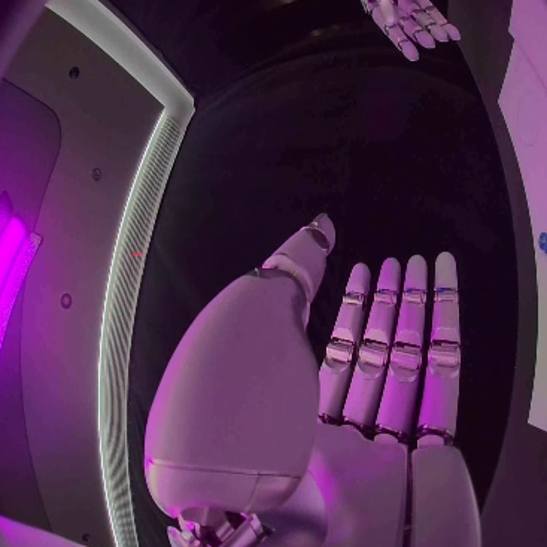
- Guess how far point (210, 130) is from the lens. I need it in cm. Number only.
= 119.2
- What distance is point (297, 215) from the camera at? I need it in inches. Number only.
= 24.1
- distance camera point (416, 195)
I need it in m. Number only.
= 0.420
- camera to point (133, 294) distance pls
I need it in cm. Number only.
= 119.0
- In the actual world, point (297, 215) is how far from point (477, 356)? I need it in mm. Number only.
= 570
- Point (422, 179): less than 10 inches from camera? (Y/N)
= N
